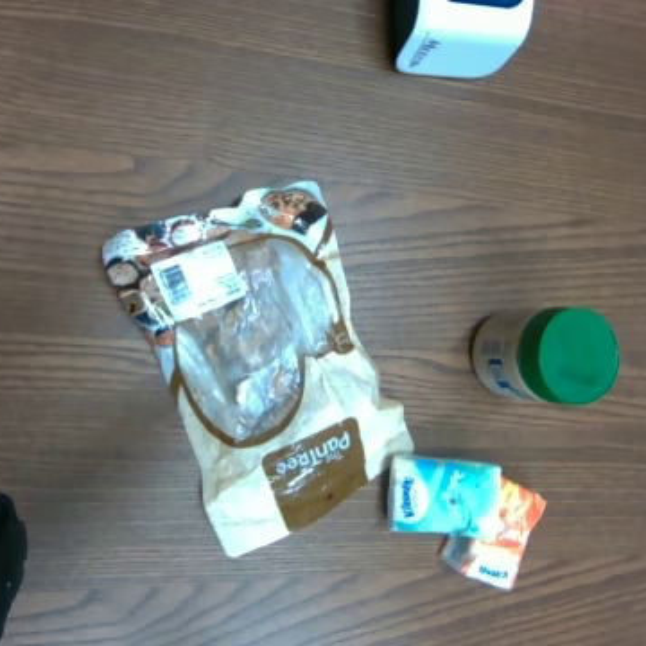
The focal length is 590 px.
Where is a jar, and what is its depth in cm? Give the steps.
Location: (546, 352)
Edges: (472, 356), (619, 356)
Apparent size = 619 − 472 = 147 px
Actual size ≈ 10.0 cm
Distance from the camera = focal length × actual size / apparent size = 590 × 10.0 / 147 = 40.1 cm
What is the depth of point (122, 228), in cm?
38.7
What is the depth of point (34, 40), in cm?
37.5
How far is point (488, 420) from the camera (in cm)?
45.8
